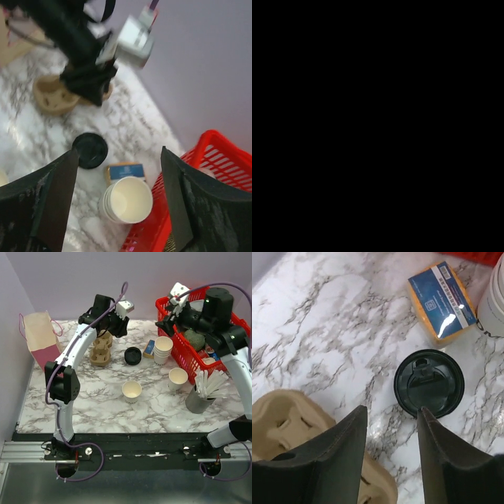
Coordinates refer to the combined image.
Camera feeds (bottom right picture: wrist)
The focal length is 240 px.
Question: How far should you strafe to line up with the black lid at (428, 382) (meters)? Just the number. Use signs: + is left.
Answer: -0.041

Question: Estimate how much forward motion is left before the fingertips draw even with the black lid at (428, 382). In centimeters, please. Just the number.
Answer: 12.7

